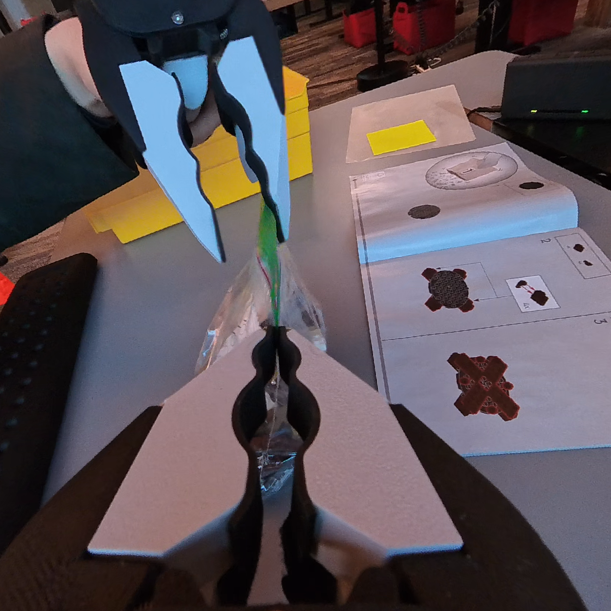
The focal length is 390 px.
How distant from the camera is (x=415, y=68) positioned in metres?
3.17

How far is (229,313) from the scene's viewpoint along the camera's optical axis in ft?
0.62

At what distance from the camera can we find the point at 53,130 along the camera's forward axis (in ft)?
0.98

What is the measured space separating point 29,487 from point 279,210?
0.24 meters

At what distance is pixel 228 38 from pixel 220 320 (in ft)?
0.49

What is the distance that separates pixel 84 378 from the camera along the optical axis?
12.83 inches

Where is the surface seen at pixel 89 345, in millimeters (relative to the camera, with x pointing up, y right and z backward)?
(-39, -207, -361)

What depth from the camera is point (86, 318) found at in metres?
0.40

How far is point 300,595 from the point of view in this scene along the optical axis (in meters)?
0.17

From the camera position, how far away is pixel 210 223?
21.4 centimetres

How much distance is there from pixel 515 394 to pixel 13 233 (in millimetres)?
427

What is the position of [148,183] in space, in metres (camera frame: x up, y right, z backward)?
(0.138, -0.186, -0.474)

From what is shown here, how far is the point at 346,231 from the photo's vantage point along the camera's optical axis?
1.377 ft

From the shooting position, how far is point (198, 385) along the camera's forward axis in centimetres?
9.9

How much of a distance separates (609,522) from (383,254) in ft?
0.82

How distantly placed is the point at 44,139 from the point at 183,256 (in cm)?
17.4

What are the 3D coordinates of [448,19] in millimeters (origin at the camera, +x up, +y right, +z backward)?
(2204, 1106, -3556)
